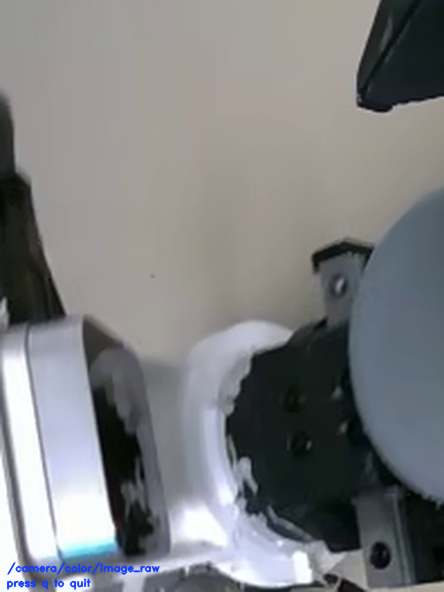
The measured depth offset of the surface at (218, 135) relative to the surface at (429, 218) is 32.6 cm.
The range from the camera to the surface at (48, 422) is 15.5 cm.
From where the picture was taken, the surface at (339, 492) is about 16.4 cm away.
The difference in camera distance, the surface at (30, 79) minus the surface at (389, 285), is 50.2 cm.
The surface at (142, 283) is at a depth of 51.6 cm.
